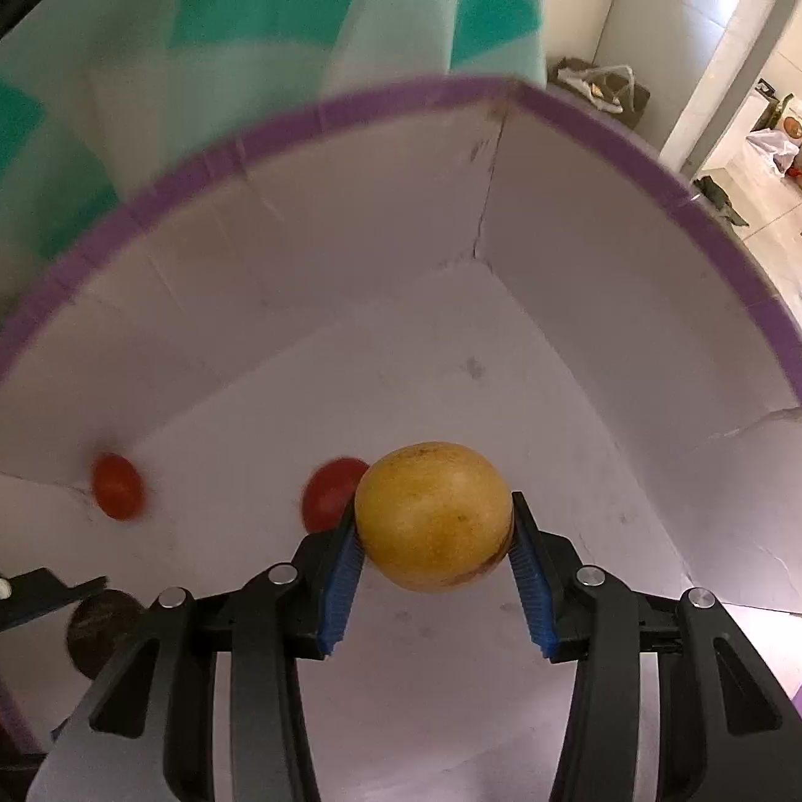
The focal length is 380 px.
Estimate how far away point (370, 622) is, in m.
0.16
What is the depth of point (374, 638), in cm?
15.6
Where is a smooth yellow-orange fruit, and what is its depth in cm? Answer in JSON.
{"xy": [431, 508], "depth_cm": 9.2}
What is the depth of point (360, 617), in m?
0.16
